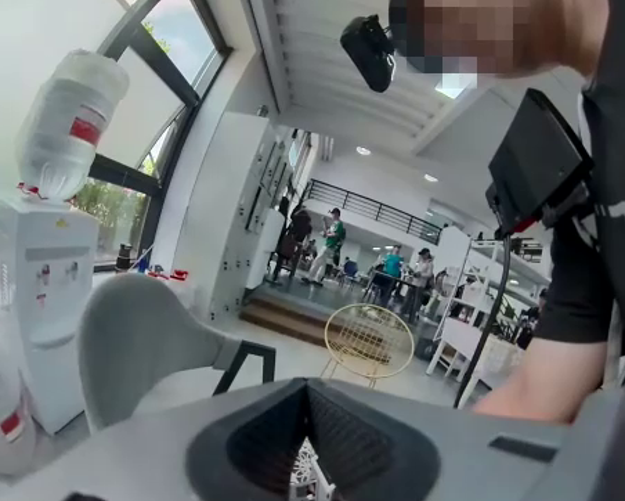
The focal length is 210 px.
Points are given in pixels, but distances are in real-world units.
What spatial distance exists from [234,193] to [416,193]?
3788 millimetres

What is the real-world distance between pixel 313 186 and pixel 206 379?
395.9cm

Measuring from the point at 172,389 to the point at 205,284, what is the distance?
781mm

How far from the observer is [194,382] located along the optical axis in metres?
1.015

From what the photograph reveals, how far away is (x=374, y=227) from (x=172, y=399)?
405.9cm

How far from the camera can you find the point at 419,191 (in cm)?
402.0

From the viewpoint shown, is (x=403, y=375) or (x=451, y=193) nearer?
(x=403, y=375)

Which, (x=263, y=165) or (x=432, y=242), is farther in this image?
(x=432, y=242)

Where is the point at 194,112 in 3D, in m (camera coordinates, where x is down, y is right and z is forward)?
(-1.181, -0.971, 1.476)

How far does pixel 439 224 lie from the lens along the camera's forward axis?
3.998 meters

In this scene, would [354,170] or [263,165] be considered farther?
[354,170]

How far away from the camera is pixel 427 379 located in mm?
1972

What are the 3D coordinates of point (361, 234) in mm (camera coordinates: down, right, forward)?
(-356, 1064, 4491)

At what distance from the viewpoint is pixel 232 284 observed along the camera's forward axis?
184.7 centimetres

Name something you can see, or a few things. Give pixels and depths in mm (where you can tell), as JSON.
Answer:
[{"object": "chair", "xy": [145, 336], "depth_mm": 328}, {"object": "white dispenser", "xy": [39, 312]}]

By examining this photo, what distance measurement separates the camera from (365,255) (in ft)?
14.707

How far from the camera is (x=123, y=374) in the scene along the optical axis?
25.0cm

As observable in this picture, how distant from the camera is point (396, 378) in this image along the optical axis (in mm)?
1858
